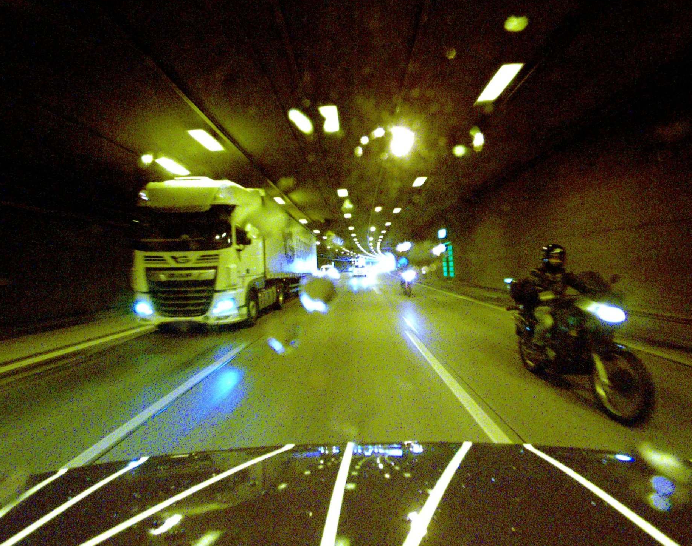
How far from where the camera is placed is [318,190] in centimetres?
1501

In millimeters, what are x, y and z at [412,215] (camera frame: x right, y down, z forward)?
(4917, -4256, 25248)

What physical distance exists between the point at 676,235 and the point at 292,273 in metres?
12.2

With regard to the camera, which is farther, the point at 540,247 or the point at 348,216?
the point at 348,216

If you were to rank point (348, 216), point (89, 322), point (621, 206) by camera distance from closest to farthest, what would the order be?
1. point (621, 206)
2. point (89, 322)
3. point (348, 216)

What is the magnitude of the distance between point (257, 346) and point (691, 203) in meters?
8.93

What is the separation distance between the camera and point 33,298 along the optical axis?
34.5 feet

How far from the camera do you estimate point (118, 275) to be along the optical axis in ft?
46.8

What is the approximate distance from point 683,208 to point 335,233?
29.5 metres

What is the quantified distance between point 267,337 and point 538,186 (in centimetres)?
999

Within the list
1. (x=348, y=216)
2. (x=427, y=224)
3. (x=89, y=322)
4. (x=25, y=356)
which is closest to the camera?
(x=25, y=356)

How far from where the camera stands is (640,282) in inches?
298

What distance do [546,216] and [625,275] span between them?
3651 mm

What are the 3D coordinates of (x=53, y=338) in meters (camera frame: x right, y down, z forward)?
(-7.85, 1.76, 9.38)

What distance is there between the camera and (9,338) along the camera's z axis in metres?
8.85

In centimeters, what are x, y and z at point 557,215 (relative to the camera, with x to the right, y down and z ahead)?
(655, -179, 1056)

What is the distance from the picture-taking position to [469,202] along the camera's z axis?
709 inches

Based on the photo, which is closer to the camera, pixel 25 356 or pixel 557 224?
pixel 25 356

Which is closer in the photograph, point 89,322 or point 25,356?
point 25,356

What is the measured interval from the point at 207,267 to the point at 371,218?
58.0 feet

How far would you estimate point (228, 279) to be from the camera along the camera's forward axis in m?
8.05

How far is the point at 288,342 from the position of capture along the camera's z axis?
781 cm

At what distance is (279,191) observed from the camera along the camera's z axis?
14.9 m
